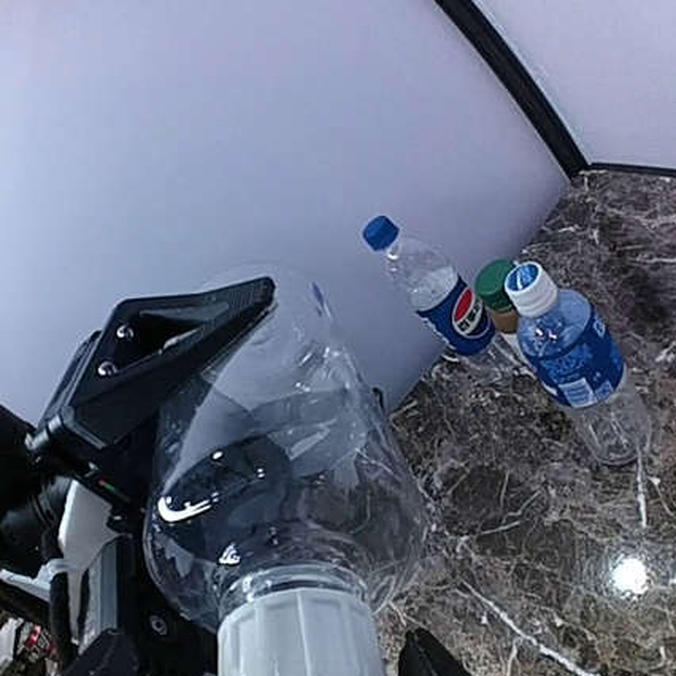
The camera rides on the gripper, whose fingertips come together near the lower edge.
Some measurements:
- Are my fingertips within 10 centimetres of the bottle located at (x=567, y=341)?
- No.
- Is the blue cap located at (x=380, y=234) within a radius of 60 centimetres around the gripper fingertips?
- Yes.
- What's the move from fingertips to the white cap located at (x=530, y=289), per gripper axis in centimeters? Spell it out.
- Right: seventeen centimetres, up: zero centimetres and forward: twenty-five centimetres.
